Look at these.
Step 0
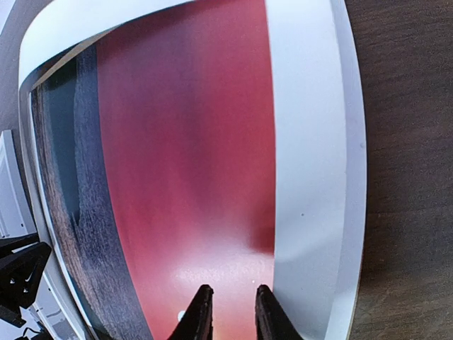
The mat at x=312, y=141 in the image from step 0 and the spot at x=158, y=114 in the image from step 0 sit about 3.0 inches from each other.
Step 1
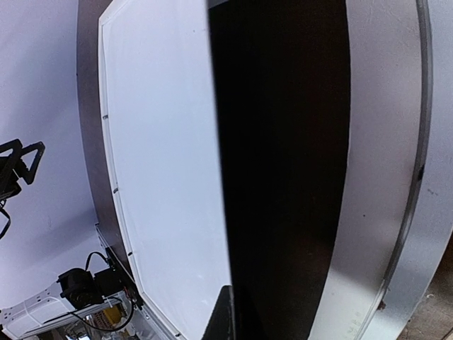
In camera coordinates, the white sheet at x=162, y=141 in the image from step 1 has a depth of 7.1 inches.
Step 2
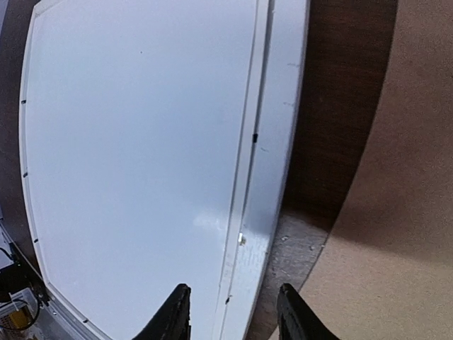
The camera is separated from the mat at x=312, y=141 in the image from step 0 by 3.3 inches.
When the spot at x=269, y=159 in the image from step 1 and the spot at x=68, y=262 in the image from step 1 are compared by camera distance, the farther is the spot at x=68, y=262 in the image from step 1.
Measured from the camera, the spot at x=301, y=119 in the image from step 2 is 4.5 inches away.
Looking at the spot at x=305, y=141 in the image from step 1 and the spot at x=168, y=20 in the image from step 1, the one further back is the spot at x=168, y=20 in the image from step 1.
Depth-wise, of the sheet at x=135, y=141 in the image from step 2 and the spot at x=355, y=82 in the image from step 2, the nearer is the spot at x=355, y=82 in the image from step 2.
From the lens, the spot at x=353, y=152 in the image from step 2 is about 4.2 inches away.
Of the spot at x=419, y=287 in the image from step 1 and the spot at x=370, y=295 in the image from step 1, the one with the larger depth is the spot at x=370, y=295 in the image from step 1.
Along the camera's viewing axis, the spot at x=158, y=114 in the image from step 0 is 4.6 inches out.
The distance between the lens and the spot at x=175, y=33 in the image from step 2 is 5.0 inches.
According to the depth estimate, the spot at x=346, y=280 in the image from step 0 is 3.5 inches from the camera.
